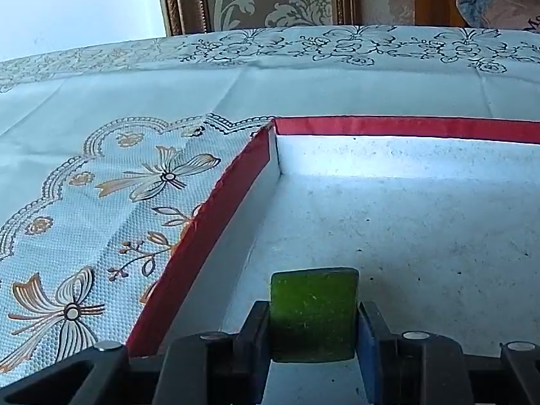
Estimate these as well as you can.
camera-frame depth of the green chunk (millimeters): 139
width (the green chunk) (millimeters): 25
